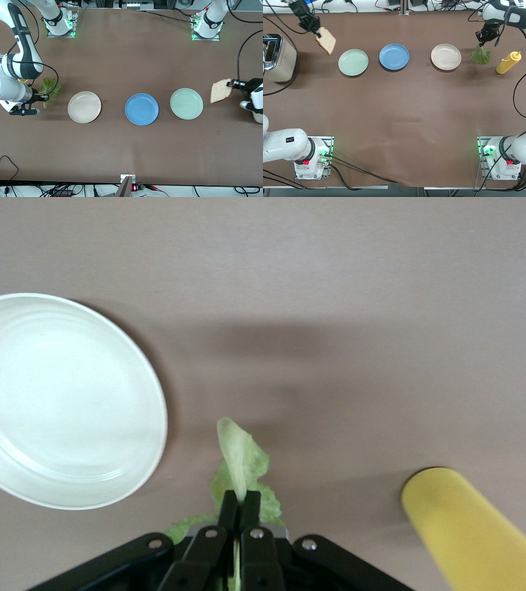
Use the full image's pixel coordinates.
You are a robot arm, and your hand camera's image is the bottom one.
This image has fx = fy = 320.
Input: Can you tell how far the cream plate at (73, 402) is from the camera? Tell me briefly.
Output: Somewhere near 29.4 cm.
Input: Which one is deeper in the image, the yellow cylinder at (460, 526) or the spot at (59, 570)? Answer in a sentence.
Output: The spot at (59, 570) is the more distant one.
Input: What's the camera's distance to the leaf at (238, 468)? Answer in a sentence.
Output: The depth is 15.9 cm.
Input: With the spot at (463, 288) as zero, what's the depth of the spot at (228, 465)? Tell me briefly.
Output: Around -10.0 cm, I think.
